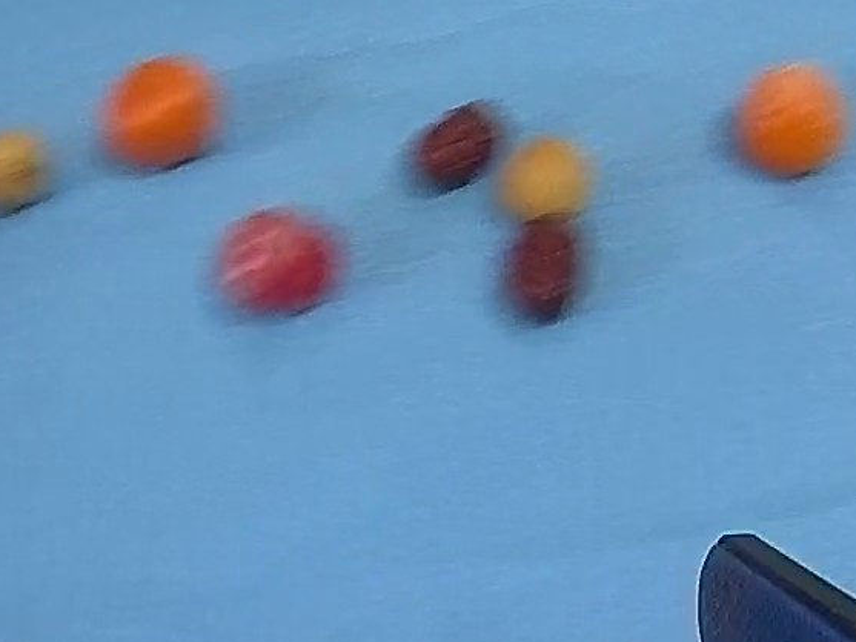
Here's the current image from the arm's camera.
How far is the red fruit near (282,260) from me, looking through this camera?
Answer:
32.8 cm
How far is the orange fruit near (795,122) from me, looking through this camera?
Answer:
34.7 cm
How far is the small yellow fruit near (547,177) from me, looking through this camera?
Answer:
34.1 cm
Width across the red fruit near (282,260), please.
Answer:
3.6 cm
